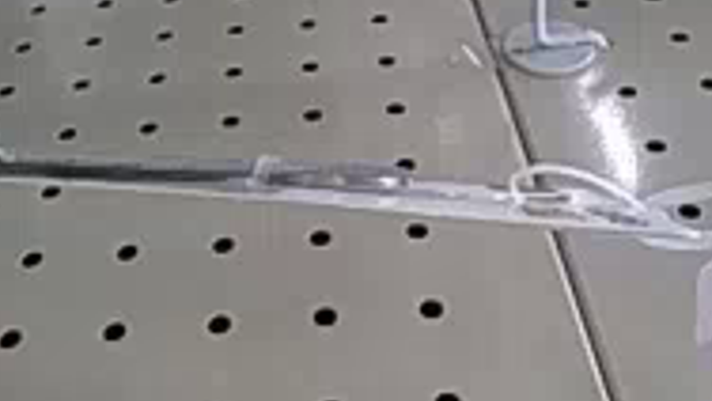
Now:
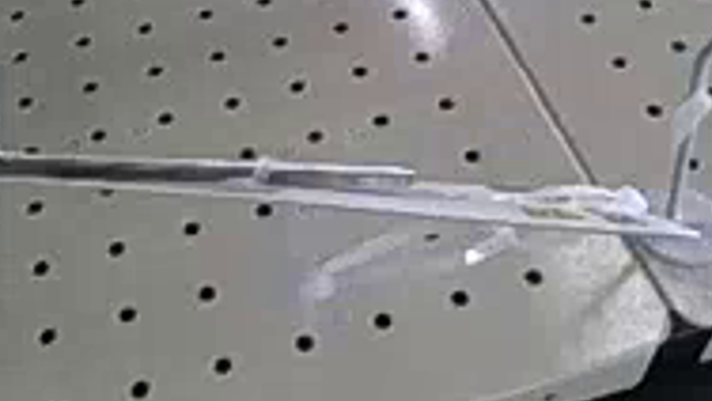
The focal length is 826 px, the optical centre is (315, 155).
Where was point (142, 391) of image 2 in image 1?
out of view
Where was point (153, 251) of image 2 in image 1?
out of view
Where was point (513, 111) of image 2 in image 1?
[511, 253]
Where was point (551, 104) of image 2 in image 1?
[570, 251]
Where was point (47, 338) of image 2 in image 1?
out of view
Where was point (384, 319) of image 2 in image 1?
out of view
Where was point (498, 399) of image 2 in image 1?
out of view
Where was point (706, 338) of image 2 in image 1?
out of view
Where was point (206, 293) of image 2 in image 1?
out of view
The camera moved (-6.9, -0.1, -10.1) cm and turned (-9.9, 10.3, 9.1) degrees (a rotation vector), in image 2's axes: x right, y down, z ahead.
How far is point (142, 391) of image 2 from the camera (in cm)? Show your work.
In image 1: out of view, so can't triangulate
Depth ~ 28.4 cm
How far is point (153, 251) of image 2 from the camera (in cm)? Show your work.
In image 1: out of view, so can't triangulate
Depth ~ 31.3 cm
